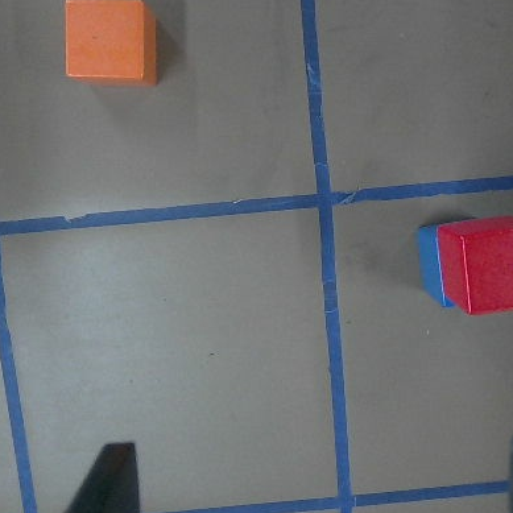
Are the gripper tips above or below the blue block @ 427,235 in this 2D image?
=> In the 2D image, the gripper tips are below the blue block @ 427,235.
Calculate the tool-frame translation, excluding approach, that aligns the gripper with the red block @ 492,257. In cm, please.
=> It's 11.6cm right and 2.0cm up.
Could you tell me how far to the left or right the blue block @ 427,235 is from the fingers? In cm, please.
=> 9.5cm right, more or less.
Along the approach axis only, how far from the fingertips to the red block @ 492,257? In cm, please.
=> About 20.4cm, forward only.
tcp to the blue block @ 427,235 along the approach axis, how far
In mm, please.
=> The blue block @ 427,235 is 274mm ahead.
